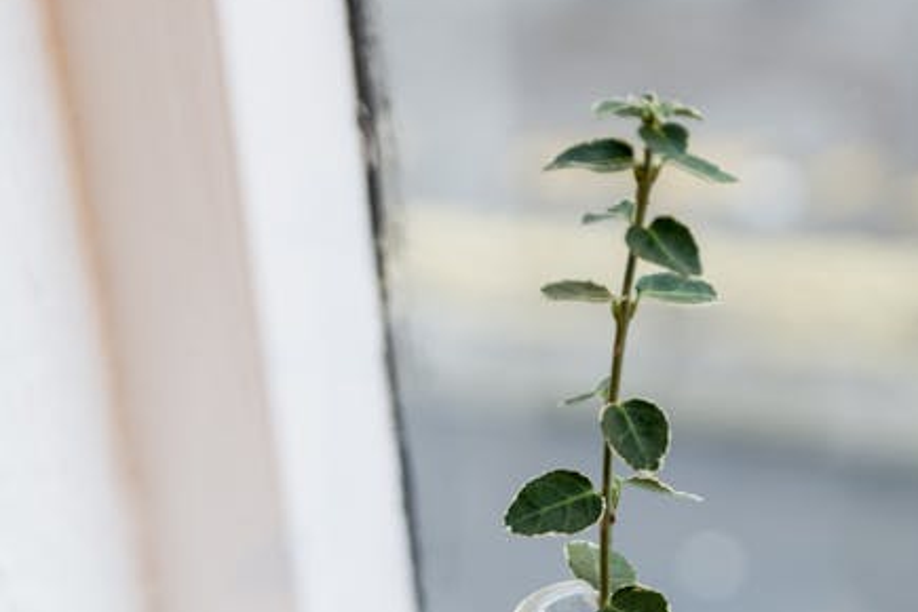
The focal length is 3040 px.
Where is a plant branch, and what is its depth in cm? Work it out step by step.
Location: (615, 378)
Edges: (598, 602), (648, 155)
Size in the image = √((648 − 598)² + (602 − 155)²) = 450 px
True size ≈ 8.2 cm
Distance = focal length × true size / size in the image = 3040 × 8.2 / 450 = 55.4 cm
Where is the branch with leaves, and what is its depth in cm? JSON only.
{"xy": [606, 568], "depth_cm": 57.8}
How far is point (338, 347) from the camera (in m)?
0.70
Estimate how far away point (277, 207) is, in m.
0.67
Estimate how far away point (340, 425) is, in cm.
71.1
